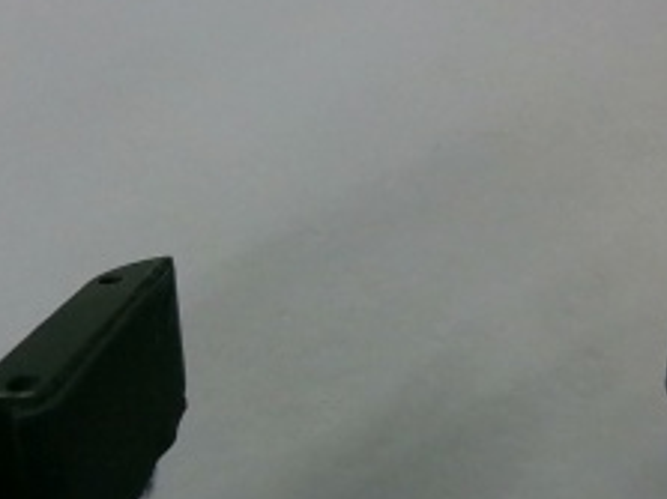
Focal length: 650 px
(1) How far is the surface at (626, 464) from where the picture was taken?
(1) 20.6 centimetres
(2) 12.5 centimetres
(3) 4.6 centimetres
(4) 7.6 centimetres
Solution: (2) 12.5 centimetres
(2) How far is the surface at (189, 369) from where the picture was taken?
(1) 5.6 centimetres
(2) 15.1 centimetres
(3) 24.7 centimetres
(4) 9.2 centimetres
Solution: (2) 15.1 centimetres
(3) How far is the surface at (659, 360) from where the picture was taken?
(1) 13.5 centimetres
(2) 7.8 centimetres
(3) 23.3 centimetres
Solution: (1) 13.5 centimetres
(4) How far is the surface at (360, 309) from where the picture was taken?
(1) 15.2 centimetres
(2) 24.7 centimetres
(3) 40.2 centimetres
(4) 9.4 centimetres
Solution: (1) 15.2 centimetres
